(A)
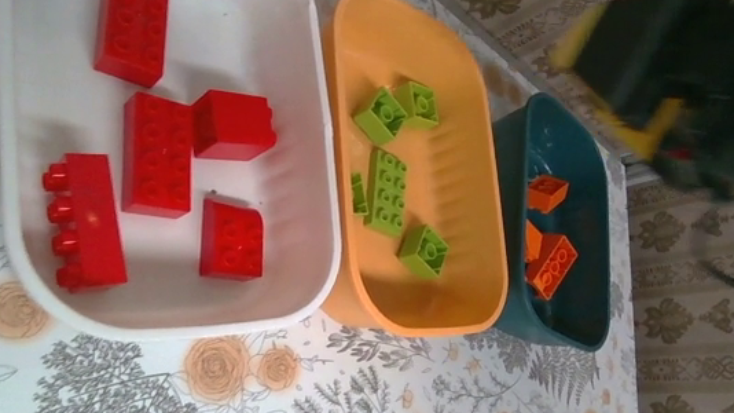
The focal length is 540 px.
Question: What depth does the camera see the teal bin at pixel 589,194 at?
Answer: 60.1 centimetres.

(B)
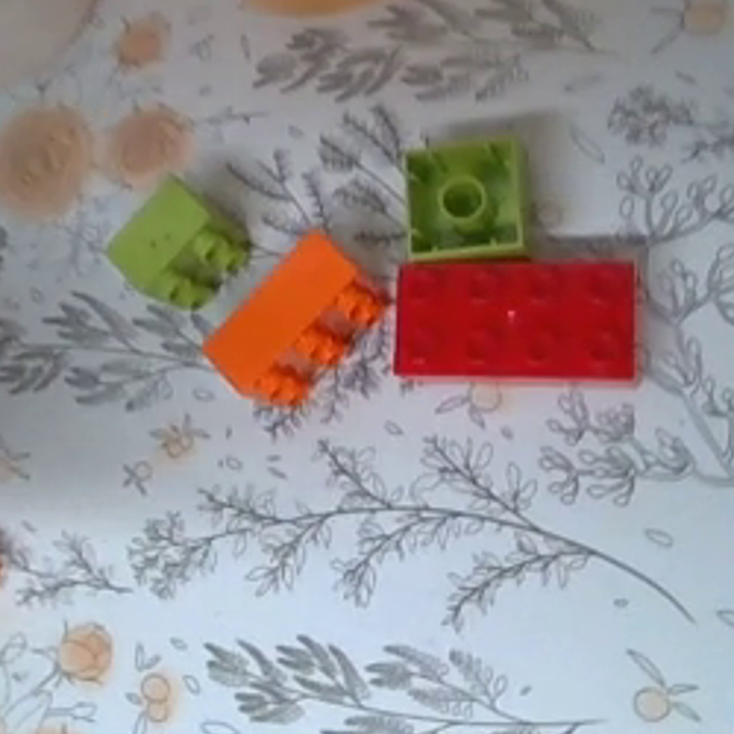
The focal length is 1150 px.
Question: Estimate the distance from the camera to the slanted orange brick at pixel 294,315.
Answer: 31.6 centimetres.

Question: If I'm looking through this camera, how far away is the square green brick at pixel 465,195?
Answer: 32.3 centimetres.

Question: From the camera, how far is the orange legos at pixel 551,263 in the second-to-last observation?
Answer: 55.3 centimetres.

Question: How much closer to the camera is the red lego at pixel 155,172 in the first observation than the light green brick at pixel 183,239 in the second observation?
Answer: 4.7 centimetres.

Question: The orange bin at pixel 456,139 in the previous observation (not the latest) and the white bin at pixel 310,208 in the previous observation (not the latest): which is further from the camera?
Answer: The orange bin.

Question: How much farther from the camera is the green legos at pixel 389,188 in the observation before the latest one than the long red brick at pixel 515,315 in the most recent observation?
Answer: 12.1 centimetres.

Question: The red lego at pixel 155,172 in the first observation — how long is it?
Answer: 6.5 centimetres.

